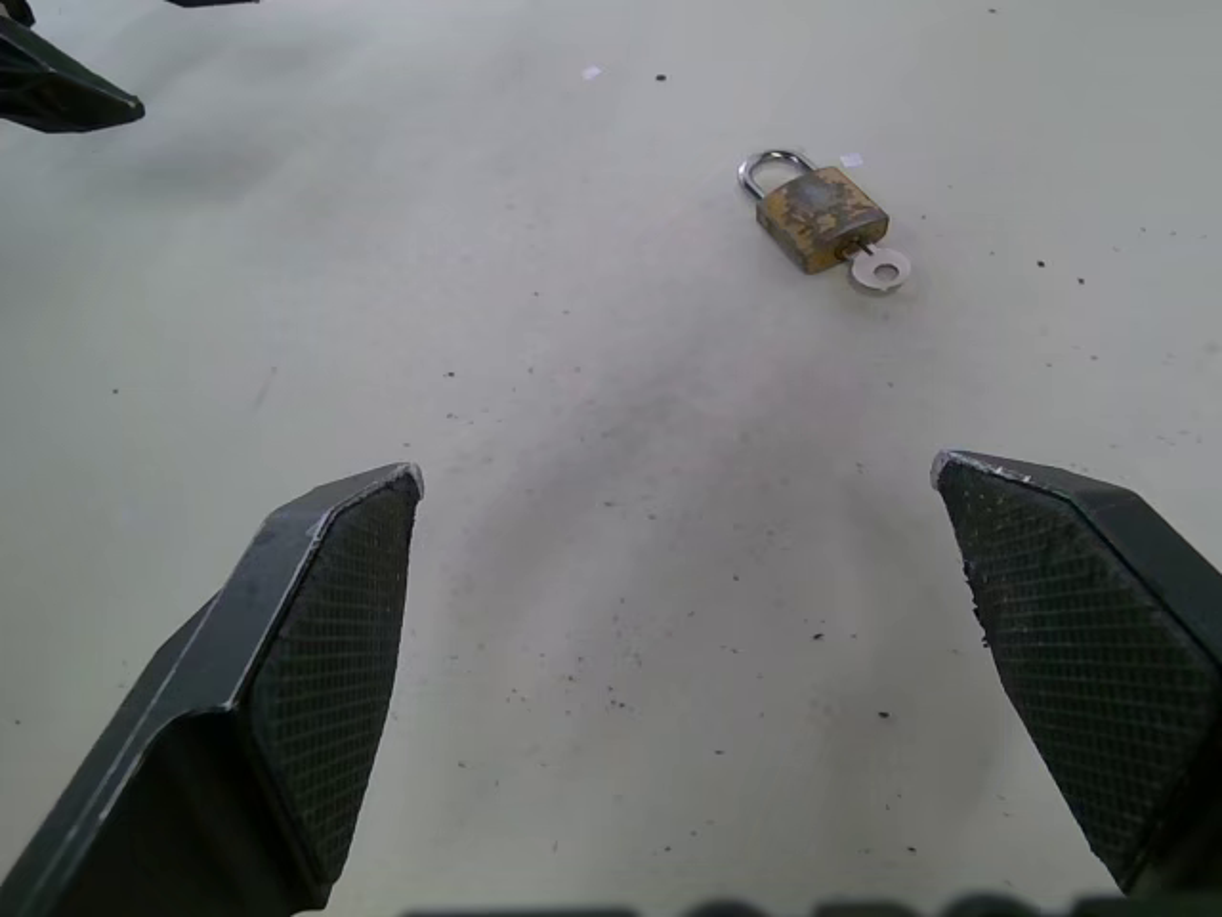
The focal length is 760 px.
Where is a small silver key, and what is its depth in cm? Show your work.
Location: (881, 274)
Edges: (850, 262), (908, 277)
Apparent size = √((908 - 850)² + (277 - 262)²) = 60 px
Actual size ≈ 1.3 cm
Distance = focal length · actual size / apparent size = 760 · 1.3 / 60 = 16.5 cm
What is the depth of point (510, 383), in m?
0.179
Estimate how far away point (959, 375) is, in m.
0.153
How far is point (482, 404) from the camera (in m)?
0.177
